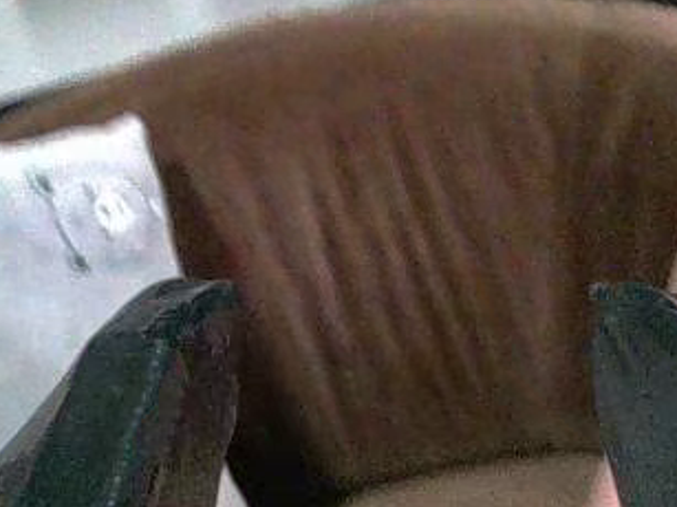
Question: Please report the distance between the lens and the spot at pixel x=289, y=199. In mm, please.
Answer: About 696 millimetres.

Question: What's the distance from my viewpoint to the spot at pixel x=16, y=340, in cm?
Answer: Its depth is about 49.6 centimetres.

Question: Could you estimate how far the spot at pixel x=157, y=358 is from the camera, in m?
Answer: The depth is 0.076 metres.

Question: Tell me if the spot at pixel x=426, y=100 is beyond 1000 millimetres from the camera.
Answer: Nope

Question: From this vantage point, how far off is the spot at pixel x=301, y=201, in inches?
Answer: 27.4 inches.

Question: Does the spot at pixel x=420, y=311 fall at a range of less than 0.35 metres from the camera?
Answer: Nope

